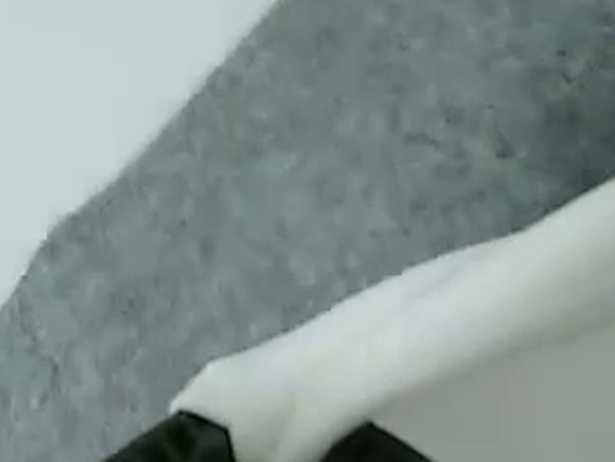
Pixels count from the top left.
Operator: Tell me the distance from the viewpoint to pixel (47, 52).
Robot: 0.344 m.
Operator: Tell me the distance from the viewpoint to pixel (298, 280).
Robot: 0.312 m.
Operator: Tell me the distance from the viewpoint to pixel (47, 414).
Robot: 0.360 m.
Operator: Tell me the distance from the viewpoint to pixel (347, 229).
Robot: 0.307 m.
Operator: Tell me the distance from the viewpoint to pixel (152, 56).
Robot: 0.357 m.
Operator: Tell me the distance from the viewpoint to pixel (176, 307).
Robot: 0.339 m.
